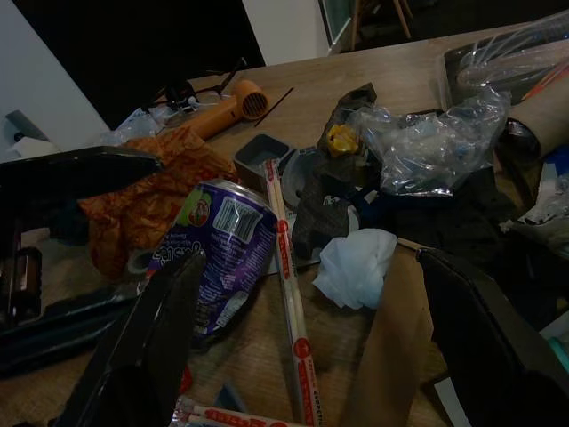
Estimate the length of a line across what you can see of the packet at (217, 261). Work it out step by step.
Actual size ≈ 6.5 cm
Edges: (168, 232), (254, 284)
Size in pixels = √((254 − 168)² + (284 − 232)²) = 100 px
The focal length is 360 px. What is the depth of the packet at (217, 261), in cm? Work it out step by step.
Distance = focal length × actual size / size in pixels = 360 × 6.5 / 100 = 23.4 cm
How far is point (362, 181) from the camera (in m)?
0.24
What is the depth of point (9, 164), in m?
0.15
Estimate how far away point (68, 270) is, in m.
0.35
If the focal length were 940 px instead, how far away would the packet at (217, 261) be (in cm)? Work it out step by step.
Distance = focal length × actual size / size in pixels = 940 × 6.5 / 100 = 61.1 cm
